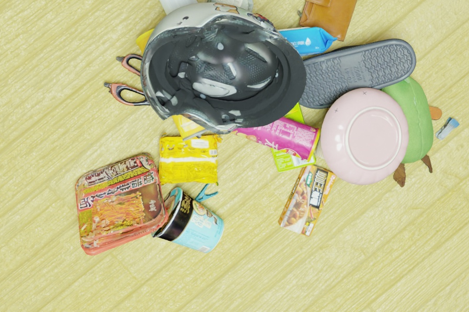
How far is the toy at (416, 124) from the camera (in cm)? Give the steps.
Edge pixels: (389, 86), (402, 187)
True span across the line of sight ≈ 21.9 cm
Apparent span = √((402 - 389)² + (187 - 86)²) = 102 px
Focal length ≈ 480 px
Depth = focal length · true span / apparent span = 480 · 21.9 / 102 = 103.1 cm
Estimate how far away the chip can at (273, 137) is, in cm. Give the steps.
Edge pixels: (235, 129), (311, 156)
True span across the line of sight ≈ 16.0 cm
Apparent span = √((311 - 235)² + (156 - 129)²) = 81 px
Depth = focal length · true span / apparent span = 480 · 16.0 / 81 = 94.8 cm
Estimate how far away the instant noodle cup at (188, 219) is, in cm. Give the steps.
Edge pixels: (165, 205), (224, 226)
True span across the line of sight ≈ 12.8 cm
Apparent span = √((224 - 165)² + (226 - 205)²) = 63 px
Depth = focal length · true span / apparent span = 480 · 12.8 / 63 = 97.5 cm
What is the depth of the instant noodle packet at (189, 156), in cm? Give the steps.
Edge pixels: (159, 159), (217, 159)
True span across the line of sight ≈ 11.9 cm
Apparent span = 217 - 159 = 58 px
Depth = focal length · true span / apparent span = 480 · 11.9 / 58 = 98.5 cm
